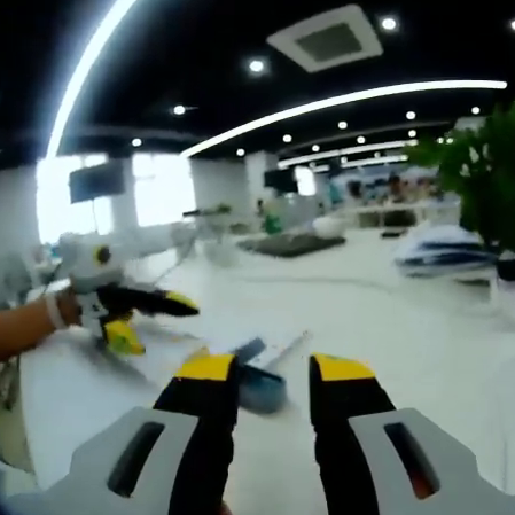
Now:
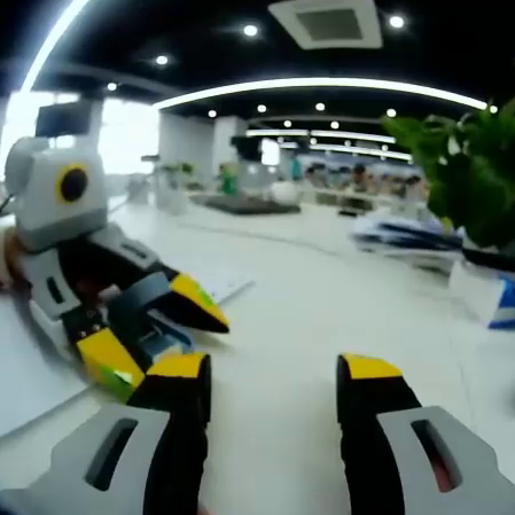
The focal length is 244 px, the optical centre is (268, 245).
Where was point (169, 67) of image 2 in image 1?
[187, 114]
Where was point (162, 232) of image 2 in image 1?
[216, 288]
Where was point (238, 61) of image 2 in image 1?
[252, 97]
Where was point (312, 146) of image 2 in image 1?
[344, 165]
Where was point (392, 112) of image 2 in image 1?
[412, 115]
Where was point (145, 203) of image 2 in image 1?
[193, 256]
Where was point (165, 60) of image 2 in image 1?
[182, 109]
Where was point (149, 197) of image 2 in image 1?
[197, 248]
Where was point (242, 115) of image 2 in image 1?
[270, 148]
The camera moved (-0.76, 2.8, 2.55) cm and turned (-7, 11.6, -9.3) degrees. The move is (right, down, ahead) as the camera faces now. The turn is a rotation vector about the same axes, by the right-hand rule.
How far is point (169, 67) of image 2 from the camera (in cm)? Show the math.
Match in image 1: (187, 114)
Lens distortion: too large to triangulate
Estimated depth ~ 316.7 cm
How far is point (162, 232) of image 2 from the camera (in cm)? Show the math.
Match in image 1: (216, 288)
Lens distortion: too large to triangulate
Estimated depth ~ 42.2 cm
